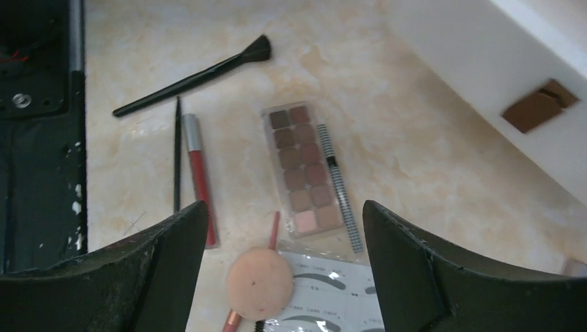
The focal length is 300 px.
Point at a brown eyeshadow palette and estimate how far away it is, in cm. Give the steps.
Position in the image: (302, 174)
Endpoints: (284, 105), (318, 232)
Apparent span = sqrt((318 - 284)^2 + (232 - 105)^2) = 131 px
Physical span: about 13.3 cm
Distance from the camera = focal length * physical span / apparent span = 300 * 13.3 / 131 = 30.5 cm
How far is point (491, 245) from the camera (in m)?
0.287
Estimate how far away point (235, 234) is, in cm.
28.0
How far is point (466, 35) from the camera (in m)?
0.201
